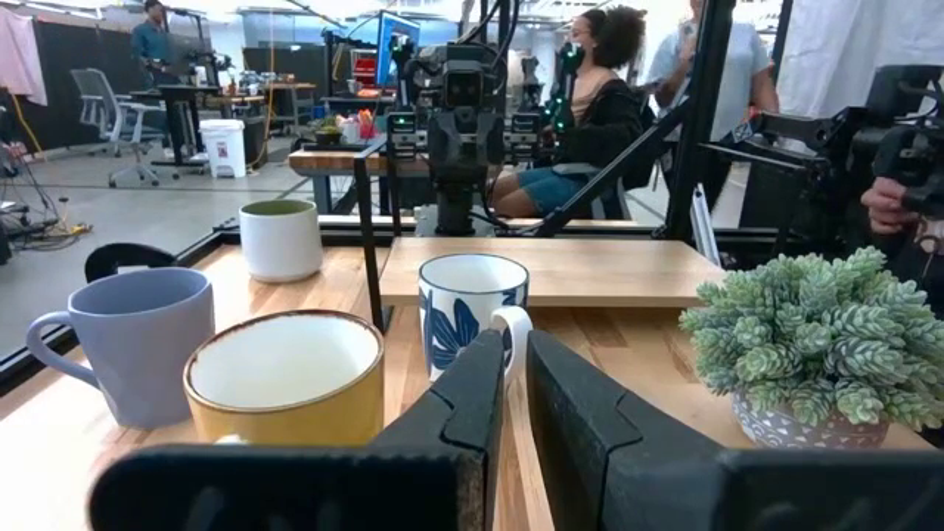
(1) Suppose the blue-grey mug at (139, 316) and a cup placed at the exact middle of the image trade positions. Which way does the blue-grey mug at (139, 316) travel, right or left?
A: right
B: left
Solution: A
(2) Which side edge of the image is the yellow-sided mug at (283, 376) not nearer to than the white mug at (453, 307), right or left?
A: right
B: left
Solution: A
(3) Suppose the image is cut in two down the middle and only the left piece is saved. Is the blue-grey mug at (139, 316) in the saved piece?
A: yes
B: no
Solution: A
(4) If the yellow-sided mug at (283, 376) were knocked directly away from the white mug at (453, 307), would it slide toward the left or right edge of the picture?
A: left
B: right
Solution: A
(5) Would tapping the patterned grey pot at (775, 429) from the right move it closer to the middle of the image?
A: yes
B: no
Solution: A
